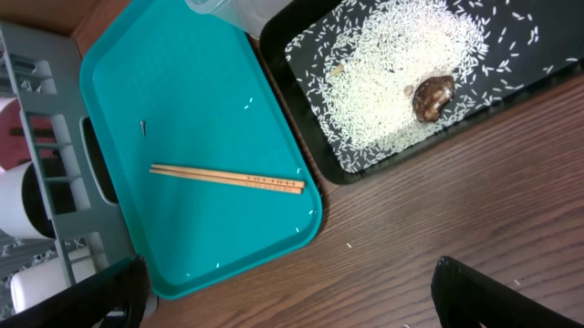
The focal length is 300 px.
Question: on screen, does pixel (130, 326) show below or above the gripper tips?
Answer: below

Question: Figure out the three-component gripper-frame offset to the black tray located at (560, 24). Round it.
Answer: right 8 inches, then up 3 inches, then forward 7 inches

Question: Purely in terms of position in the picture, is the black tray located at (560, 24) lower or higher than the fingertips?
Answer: higher

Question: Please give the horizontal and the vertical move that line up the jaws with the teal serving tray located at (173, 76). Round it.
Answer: left 6 inches, then up 0 inches

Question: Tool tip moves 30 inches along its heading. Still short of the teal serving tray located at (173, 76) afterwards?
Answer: nope

